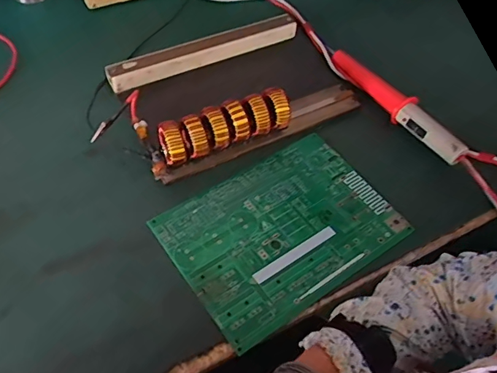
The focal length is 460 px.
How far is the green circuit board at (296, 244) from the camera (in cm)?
53.2
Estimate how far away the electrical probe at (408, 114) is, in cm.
63.6
